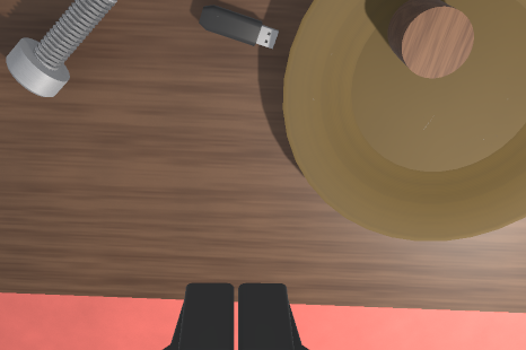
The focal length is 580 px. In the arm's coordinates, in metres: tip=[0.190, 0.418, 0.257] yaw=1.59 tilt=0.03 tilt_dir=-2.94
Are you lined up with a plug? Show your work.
Plug: at (237, 26)
Going straight down, the gripper lands at: (239, 33)
Error right in the image ~ -0.001 m
Error up in the image ~ 0.004 m
Image right, in the arm's axes = (cos(yaw), sin(yaw)) = (cos(1.59), sin(1.59)) = (-0.019, 1.000)
Image up, in the arm's axes = (-sin(yaw), cos(yaw)) = (-1.000, -0.019)
Move = error right * image right + error up * image up = -0.001 * (-0.019, 1.000) + 0.004 * (-1.000, -0.019) = (-0.004, -0.001) m
Goal = tip + move = (0.190, 0.418) + (-0.004, -0.001) = (0.186, 0.417) m
Distance to move = sqrt((-0.004)**2 + (-0.001)**2) = 0.004 m
Lined up (within 0.02 m)? 0.004 < 0.02, so yes
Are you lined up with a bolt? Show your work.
Bolt: at (52, 51)
Going straight down, the gripper lands at: (239, 33)
Error right in the image ~ -0.118 m
Error up in the image ~ -0.009 m
Image right, in the arm's axes = (cos(yaw), sin(yaw)) = (cos(1.59), sin(1.59)) = (-0.019, 1.000)
Image up, in the arm's axes = (-sin(yaw), cos(yaw)) = (-1.000, -0.019)
Move = error right * image right + error up * image up = -0.118 * (-0.019, 1.000) + (-0.009) * (-1.000, -0.019) = (0.011, -0.118) m
Goal = tip + move = (0.190, 0.418) + (0.011, -0.118) = (0.201, 0.300) m
Distance to move = sqrt(0.011**2 + (-0.118)**2) = 0.119 m
Lined up (within 0.02 m)? 0.119 >= 0.02, so no
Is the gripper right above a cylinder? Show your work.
Cylinder: at (430, 37)
Going straight down, the gripper lands at: (239, 33)
Error right in the image ~ 0.114 m
Error up in the image ~ 0.004 m
Image right, in the arm's axes = (cos(yaw), sin(yaw)) = (cos(1.59), sin(1.59)) = (-0.019, 1.000)
Image up, in the arm's axes = (-sin(yaw), cos(yaw)) = (-1.000, -0.019)
Move = error right * image right + error up * image up = 0.114 * (-0.019, 1.000) + 0.004 * (-1.000, -0.019) = (-0.006, 0.114) m
Goal = tip + move = (0.190, 0.418) + (-0.006, 0.114) = (0.184, 0.532) m
Distance to move = sqrt((-0.006)**2 + 0.114**2) = 0.114 m
Lined up (within 0.02 m)? 0.114 >= 0.02, so no
